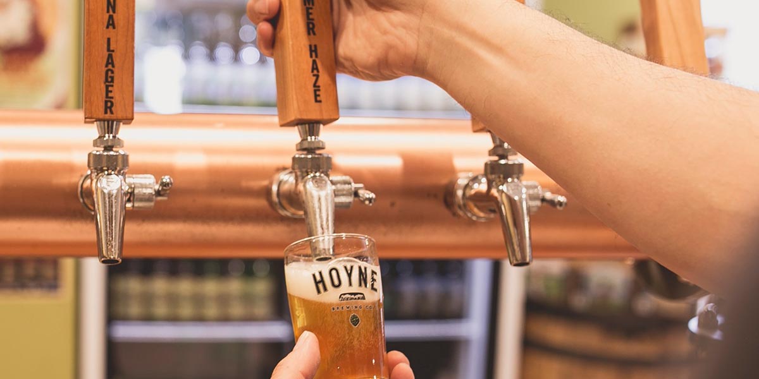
**Estimate the camera's range to the glass rim. A rough figure will do.**
33 inches.

**Verify: width of the faucet spout at column 109, row 215 > 1.4 inches?**
No.

**Give the true size of the beer foam head along its longest axis. A rough figure will do.**
3 inches.

**Measure longest side of the faucet spout at column 109, row 215. A rough figure will do.**
3 inches.

